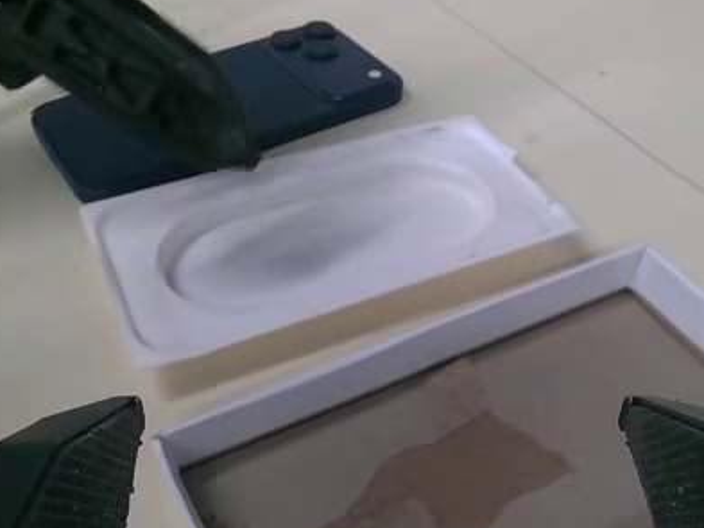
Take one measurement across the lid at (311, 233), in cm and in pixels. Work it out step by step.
Physical size ≈ 17.7 cm
Endpoints: (113, 288), (528, 175)
Apparent size = √((528 - 113)² + (288 - 175)²) = 430 px
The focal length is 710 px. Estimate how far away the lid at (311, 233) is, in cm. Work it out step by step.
Depth = focal length × physical size / apparent size = 710 × 17.7 / 430 = 29.2 cm
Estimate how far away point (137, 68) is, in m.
0.248
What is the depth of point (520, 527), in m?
0.196
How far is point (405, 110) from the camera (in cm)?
34.3
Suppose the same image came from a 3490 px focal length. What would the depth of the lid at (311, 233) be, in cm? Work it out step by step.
Depth = focal length × physical size / apparent size = 3490 × 17.7 / 430 = 143.7 cm
